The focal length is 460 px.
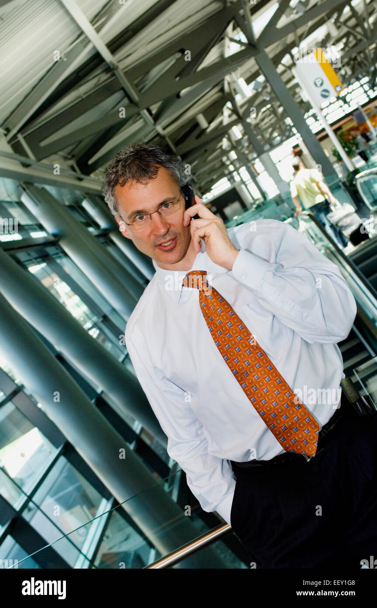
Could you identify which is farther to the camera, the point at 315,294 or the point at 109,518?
the point at 109,518

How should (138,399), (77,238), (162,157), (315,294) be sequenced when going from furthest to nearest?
(77,238) > (138,399) > (162,157) > (315,294)

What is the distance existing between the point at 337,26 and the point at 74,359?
25.5 meters

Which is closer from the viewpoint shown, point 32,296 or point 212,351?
point 212,351

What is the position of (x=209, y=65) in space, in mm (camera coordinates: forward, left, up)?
(11156, -512, 5815)

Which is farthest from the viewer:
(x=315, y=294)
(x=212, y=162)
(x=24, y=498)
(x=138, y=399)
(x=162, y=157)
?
(x=212, y=162)

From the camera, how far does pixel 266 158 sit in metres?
29.4

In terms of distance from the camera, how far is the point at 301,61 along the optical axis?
11.2m

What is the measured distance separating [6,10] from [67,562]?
711 cm

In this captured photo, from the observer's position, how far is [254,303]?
1.82 metres

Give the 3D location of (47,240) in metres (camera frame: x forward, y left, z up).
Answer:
(9.60, 2.96, 1.33)

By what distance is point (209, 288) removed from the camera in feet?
6.16

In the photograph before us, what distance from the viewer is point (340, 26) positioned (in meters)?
26.1

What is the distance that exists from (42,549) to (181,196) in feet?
5.41

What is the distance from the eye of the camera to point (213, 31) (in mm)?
11562

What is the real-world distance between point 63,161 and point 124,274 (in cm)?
334

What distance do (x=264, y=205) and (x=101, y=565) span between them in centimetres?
1763

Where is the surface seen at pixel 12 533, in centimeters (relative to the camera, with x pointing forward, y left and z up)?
(538, 207, -269)

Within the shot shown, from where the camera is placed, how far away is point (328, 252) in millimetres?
5582

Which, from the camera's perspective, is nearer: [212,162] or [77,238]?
[77,238]

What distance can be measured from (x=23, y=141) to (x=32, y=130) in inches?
21.1

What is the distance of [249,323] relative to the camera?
182 cm

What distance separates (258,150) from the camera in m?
26.9
